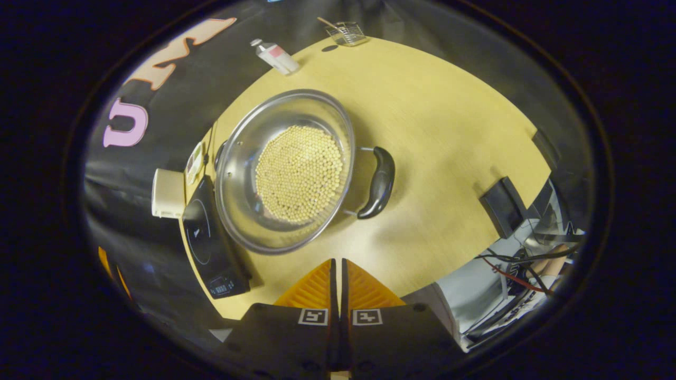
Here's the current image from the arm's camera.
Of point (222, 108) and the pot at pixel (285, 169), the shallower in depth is the pot at pixel (285, 169).
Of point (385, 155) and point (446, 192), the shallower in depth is point (385, 155).
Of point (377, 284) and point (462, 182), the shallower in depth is point (377, 284).
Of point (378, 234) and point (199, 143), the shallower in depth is point (378, 234).
